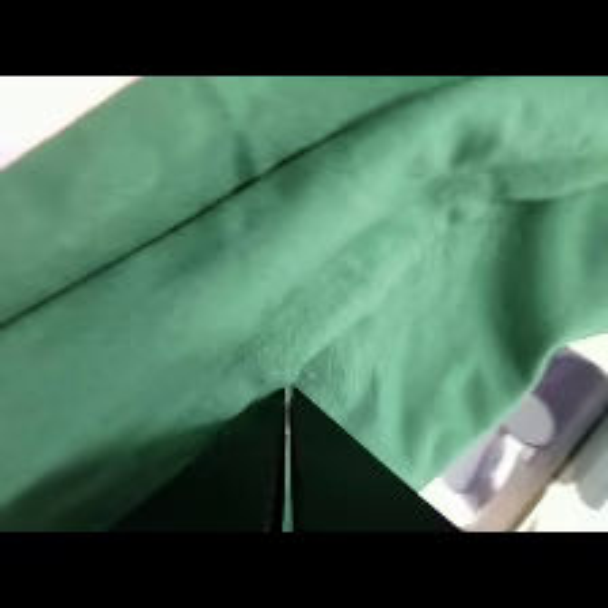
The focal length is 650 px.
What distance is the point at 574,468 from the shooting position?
1.125ft

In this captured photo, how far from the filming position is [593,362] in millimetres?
303

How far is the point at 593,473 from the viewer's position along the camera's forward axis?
0.361 metres

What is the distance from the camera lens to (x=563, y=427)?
0.315m

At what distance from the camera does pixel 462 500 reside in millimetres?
285

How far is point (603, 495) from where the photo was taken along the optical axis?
380mm

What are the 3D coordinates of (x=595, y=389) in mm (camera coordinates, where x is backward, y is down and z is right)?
(-317, 36, 152)

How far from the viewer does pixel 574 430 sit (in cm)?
32.3

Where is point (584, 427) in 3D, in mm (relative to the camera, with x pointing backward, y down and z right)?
(-329, 57, 152)

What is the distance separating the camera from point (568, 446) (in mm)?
329

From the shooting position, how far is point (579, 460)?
1.126 feet
